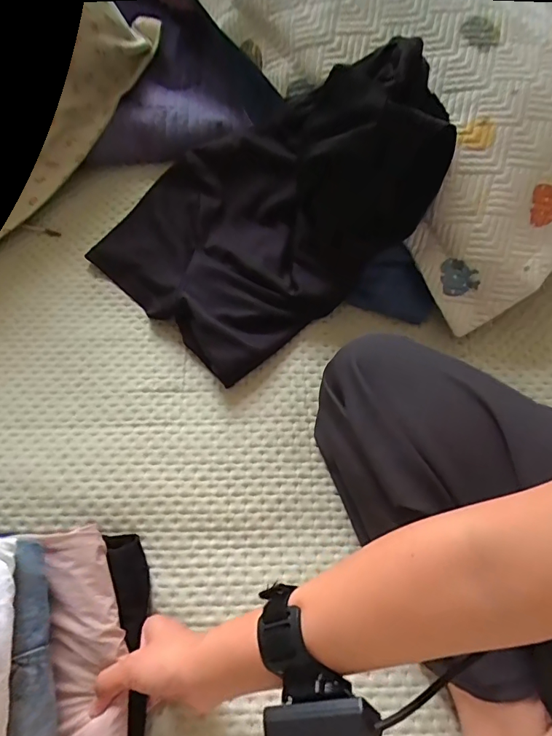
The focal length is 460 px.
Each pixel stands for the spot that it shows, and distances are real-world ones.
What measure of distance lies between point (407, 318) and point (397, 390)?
177 millimetres

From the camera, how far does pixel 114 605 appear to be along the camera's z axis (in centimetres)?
38.0

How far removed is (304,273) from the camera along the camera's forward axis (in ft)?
1.741

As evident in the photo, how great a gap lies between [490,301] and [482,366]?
0.073 metres

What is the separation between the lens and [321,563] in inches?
17.37

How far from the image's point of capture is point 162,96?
626 mm

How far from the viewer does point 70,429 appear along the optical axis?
49.5cm

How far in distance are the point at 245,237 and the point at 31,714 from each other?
48.9 centimetres

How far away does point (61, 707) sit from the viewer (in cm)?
35.0

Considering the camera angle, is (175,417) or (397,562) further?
(175,417)

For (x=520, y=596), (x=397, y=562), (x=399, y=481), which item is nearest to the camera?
(x=520, y=596)

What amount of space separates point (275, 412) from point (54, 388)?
252 millimetres

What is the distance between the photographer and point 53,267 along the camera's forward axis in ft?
1.920

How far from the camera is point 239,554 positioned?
44.3 cm

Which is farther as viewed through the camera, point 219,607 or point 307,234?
point 307,234

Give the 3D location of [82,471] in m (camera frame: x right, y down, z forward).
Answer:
(-0.199, 0.107, 0.472)

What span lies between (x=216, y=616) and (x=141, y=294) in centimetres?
36.5

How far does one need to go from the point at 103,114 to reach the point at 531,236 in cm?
55.6

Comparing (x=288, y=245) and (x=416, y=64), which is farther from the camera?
(x=288, y=245)

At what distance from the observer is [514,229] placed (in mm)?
476

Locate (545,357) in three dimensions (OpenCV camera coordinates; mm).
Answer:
(304, -12, 517)

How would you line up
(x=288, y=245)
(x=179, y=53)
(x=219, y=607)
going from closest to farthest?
(x=219, y=607) → (x=288, y=245) → (x=179, y=53)

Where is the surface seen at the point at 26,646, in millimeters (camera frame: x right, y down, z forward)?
(-180, 200, 330)
